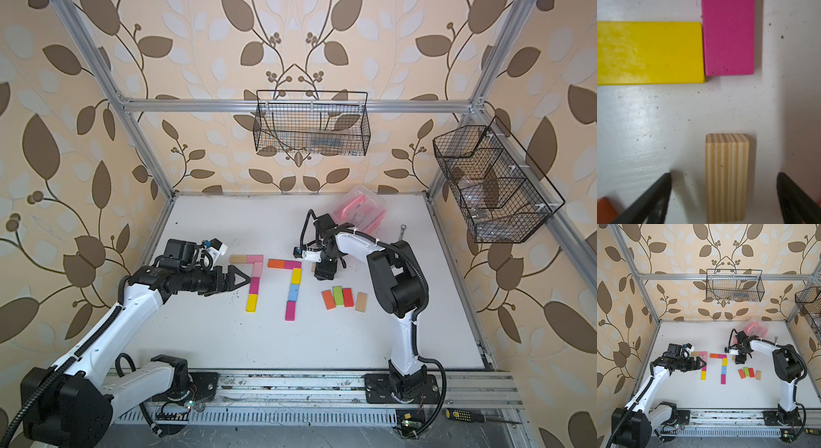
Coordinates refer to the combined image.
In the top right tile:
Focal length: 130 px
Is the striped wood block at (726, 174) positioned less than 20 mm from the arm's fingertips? Yes.
